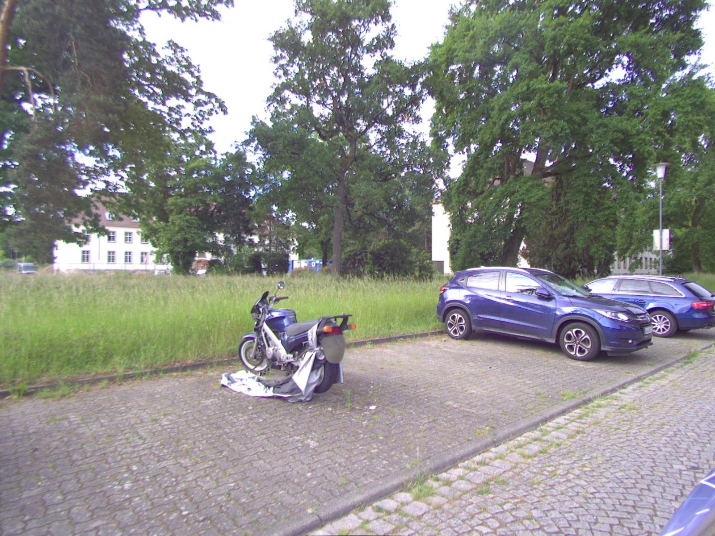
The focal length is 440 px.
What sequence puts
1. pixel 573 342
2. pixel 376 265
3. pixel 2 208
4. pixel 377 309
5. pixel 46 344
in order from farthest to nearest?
pixel 376 265
pixel 2 208
pixel 377 309
pixel 573 342
pixel 46 344

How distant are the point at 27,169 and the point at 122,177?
10446mm

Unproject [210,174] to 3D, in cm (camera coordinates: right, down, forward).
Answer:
(-1576, -959, 4742)

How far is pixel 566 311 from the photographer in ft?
26.3

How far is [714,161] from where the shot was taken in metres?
48.9

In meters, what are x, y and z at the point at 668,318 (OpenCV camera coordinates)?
(7.58, 1.18, 10.80)

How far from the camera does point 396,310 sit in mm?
10689

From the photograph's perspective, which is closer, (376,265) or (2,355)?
(2,355)

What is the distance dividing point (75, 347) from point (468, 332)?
7165mm

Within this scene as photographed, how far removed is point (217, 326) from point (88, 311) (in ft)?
7.26

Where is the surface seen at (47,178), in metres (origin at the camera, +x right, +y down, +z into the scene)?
(-12.25, -3.40, 17.51)

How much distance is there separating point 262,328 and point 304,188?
21.6m

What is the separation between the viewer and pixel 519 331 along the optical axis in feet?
28.7

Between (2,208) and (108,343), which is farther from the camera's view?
(2,208)

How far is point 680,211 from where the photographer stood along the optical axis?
52.0 meters

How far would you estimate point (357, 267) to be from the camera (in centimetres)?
3731

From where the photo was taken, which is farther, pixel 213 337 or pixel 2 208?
pixel 2 208

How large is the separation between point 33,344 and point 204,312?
238 cm

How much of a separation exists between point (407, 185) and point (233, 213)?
2650 centimetres

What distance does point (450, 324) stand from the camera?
9.98 meters

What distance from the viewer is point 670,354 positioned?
329 inches

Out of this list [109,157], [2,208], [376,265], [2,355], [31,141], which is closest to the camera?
[2,355]

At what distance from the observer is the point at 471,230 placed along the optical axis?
31.2 metres
